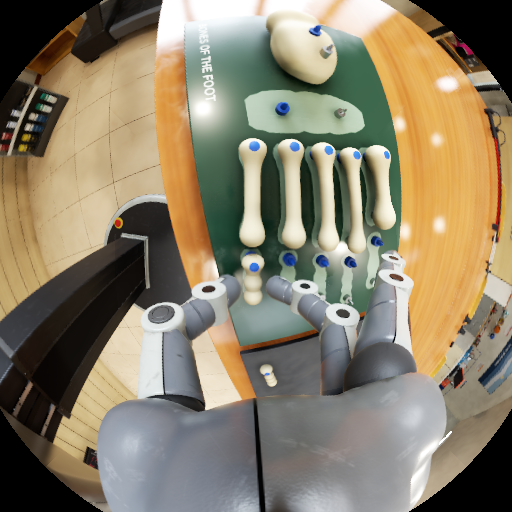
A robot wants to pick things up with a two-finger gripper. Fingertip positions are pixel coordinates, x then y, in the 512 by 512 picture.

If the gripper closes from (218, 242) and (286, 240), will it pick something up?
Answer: No

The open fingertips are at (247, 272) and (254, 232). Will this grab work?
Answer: No

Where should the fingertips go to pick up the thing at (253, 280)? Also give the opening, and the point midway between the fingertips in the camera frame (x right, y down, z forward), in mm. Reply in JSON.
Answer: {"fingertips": [[231, 275], [270, 273]], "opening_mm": 37, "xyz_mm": [-5, 18, 170]}

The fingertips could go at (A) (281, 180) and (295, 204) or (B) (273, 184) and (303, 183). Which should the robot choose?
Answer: B

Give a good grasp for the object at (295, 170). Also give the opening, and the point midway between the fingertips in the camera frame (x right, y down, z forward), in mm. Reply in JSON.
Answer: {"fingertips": [[269, 193], [306, 192]], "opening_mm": 35, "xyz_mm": [29, -56, 149]}

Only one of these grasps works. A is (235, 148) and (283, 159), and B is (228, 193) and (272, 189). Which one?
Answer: B

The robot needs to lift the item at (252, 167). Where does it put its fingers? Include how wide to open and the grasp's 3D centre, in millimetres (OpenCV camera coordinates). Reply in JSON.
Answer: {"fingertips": [[230, 193], [271, 193]], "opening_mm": 34, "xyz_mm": [-4, -53, 145]}

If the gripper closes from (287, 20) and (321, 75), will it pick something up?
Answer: No

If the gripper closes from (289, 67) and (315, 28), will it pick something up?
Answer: No

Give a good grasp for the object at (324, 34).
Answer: [[260, 39], [338, 48]]

